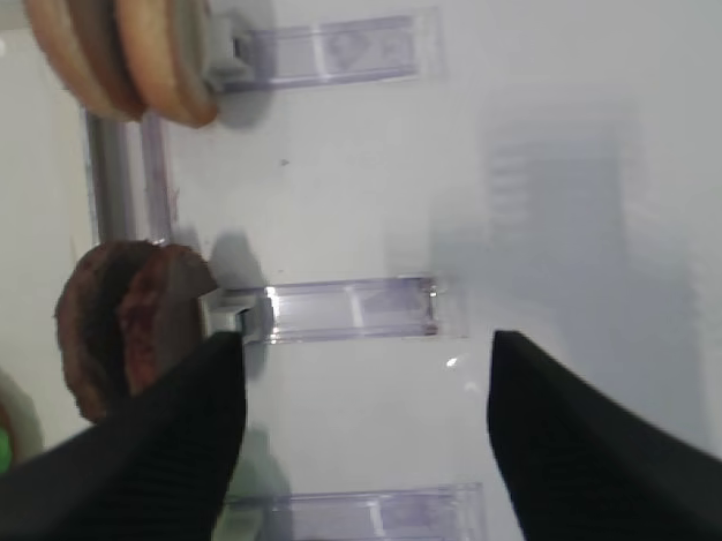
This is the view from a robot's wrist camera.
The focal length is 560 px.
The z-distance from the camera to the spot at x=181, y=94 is 25.0 centimeters.
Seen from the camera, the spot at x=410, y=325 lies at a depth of 32.5 centimeters.
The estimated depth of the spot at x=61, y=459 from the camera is 7.2 centimeters.
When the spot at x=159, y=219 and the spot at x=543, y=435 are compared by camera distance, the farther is the spot at x=159, y=219.
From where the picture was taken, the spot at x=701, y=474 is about 6.8 centimeters away.
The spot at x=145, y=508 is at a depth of 7.2 centimeters.
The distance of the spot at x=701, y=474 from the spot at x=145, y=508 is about 6.8 centimeters.
